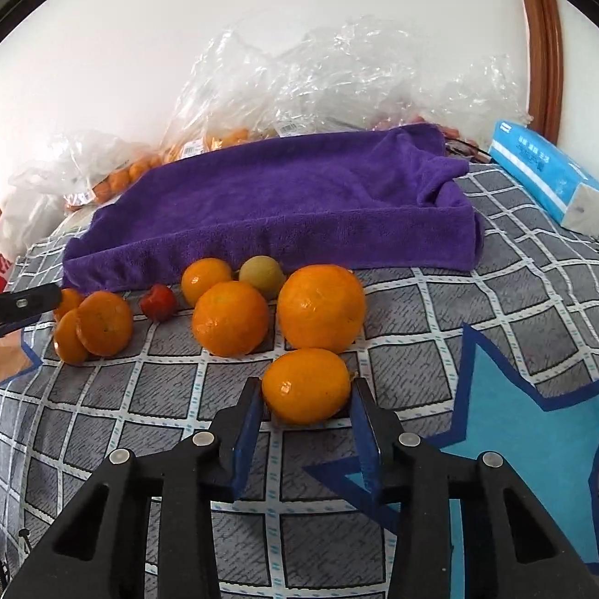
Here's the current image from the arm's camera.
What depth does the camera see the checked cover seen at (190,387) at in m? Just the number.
0.135

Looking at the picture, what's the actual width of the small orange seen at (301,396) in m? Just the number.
0.035

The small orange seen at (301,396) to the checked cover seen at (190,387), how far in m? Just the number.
0.067

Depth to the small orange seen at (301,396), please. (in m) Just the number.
0.103

